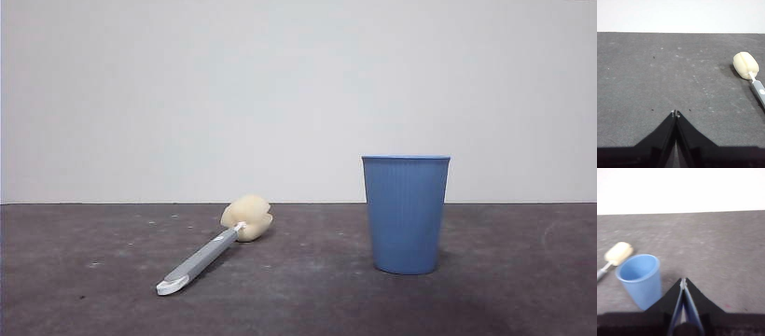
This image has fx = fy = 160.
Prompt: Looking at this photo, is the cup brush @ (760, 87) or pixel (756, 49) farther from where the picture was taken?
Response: pixel (756, 49)

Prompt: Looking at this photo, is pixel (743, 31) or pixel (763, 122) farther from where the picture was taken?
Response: pixel (743, 31)

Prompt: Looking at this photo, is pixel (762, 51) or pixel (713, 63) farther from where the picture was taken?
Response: pixel (762, 51)

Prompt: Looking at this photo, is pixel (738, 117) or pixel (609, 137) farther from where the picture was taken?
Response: pixel (738, 117)

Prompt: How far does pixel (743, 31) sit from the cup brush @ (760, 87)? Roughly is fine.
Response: 519 mm

